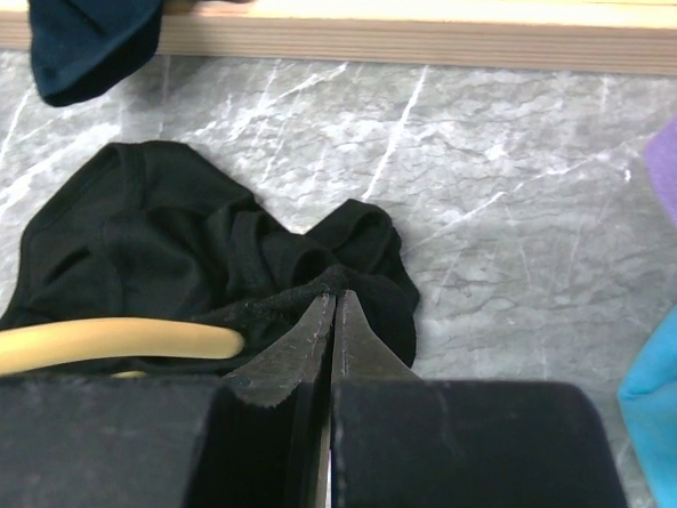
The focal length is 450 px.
Q: distance camera the surface at (665, 94)
Measure in centimeters. No need to be exact. Don't use digits.
A: Twenty-nine centimetres.
Q: What's the depth of the surface at (637, 186) in this frame, in centimeters? No need to be exact. Don't use digits.
A: Twenty-nine centimetres.
Q: What distance separates the surface at (3, 230) from the camera, in centimeters? No need to be exact. Don't use digits.
A: Thirty-six centimetres.
